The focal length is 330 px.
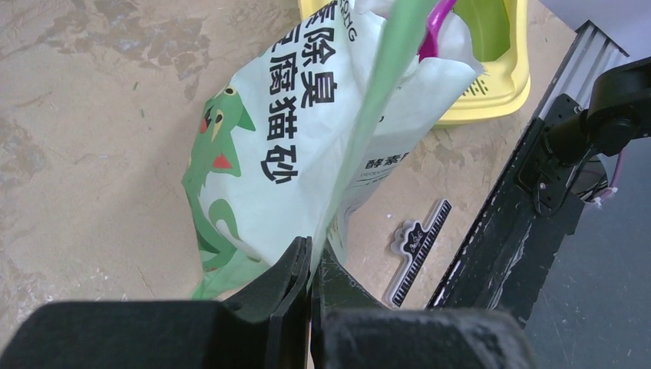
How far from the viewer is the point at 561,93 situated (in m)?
0.53

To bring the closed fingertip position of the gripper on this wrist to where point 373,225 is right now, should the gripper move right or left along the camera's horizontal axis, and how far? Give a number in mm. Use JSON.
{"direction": "right", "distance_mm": 59}

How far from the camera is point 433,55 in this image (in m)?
0.22

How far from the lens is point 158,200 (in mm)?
339

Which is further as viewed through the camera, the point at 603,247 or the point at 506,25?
the point at 603,247

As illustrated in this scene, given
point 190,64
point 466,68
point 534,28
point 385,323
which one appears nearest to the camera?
point 385,323

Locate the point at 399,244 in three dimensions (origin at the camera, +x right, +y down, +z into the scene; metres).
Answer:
(0.081, 0.067, 0.388)

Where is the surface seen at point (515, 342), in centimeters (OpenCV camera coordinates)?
(1.8, 1.5, 3.1)

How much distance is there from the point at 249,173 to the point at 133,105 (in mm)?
231

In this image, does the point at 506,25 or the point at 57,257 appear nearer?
the point at 57,257

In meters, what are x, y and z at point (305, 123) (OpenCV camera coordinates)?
(-0.015, -0.040, 0.207)

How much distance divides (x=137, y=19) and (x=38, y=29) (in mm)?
97

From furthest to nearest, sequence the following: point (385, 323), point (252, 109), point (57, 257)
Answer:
point (57, 257)
point (252, 109)
point (385, 323)

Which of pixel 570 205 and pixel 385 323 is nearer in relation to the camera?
pixel 385 323

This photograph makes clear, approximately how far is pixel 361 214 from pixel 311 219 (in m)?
0.21

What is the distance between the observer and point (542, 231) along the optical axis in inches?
17.51

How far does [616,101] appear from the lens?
1.213 ft

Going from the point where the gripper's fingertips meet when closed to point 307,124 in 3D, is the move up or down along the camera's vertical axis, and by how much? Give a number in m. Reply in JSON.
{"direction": "up", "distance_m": 0.064}

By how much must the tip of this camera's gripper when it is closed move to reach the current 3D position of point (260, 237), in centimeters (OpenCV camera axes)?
(-3.5, 0.6, 5.3)

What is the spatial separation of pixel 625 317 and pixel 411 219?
32.6 cm

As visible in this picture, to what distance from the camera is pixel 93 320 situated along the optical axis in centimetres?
3.2

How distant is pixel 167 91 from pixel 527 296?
0.50 m

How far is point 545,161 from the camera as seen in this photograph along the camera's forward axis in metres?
0.47

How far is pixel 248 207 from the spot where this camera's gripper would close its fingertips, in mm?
77

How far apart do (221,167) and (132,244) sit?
0.17m

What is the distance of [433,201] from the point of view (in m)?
0.42

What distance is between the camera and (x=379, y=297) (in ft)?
1.22
